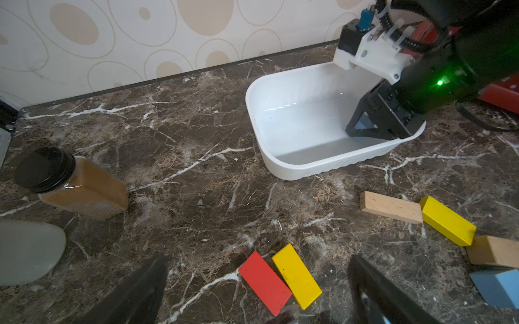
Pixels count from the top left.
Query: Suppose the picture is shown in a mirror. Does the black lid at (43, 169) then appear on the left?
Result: no
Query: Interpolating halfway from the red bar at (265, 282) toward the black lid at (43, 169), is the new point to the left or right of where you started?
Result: left
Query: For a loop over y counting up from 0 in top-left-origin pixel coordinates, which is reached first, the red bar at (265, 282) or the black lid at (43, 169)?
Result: the black lid
